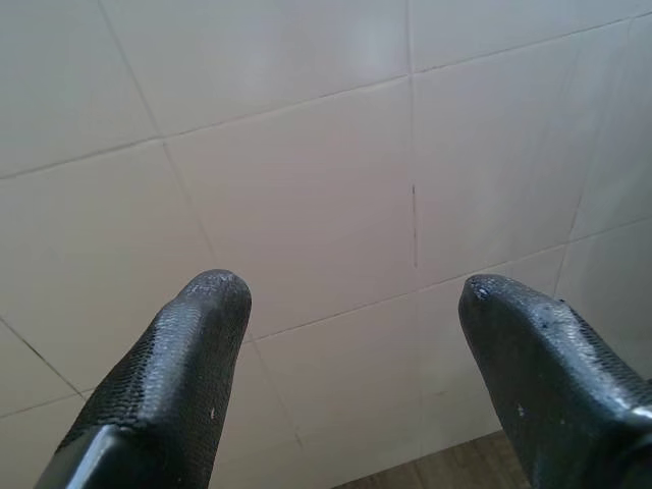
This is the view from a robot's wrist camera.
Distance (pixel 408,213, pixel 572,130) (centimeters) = 17
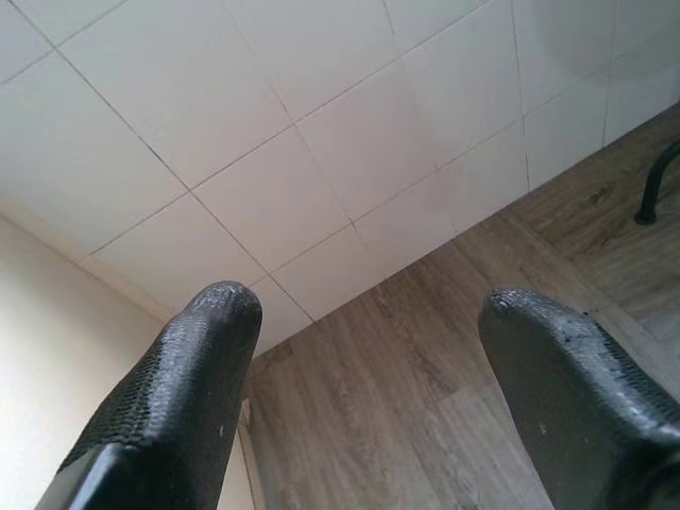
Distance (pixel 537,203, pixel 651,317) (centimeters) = 33
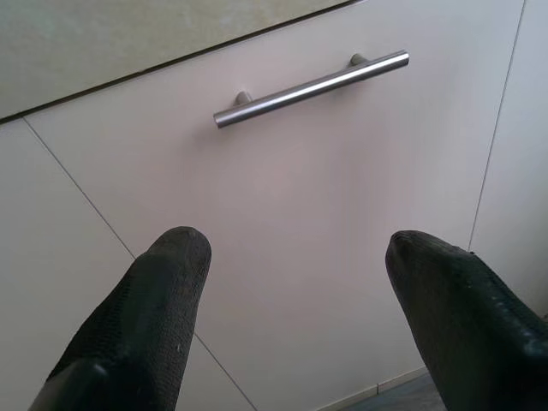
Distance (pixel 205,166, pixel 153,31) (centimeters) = 10
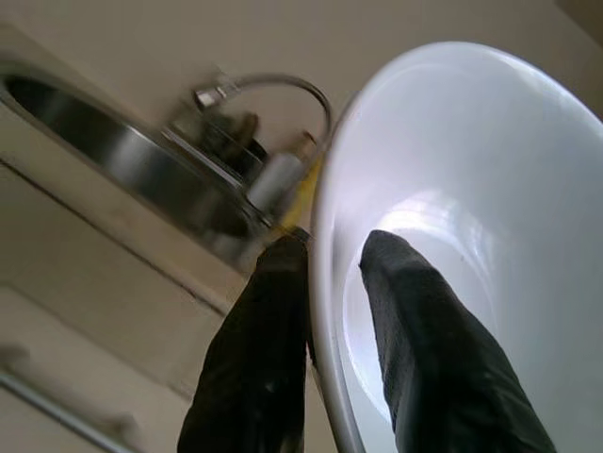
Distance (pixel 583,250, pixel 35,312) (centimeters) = 33
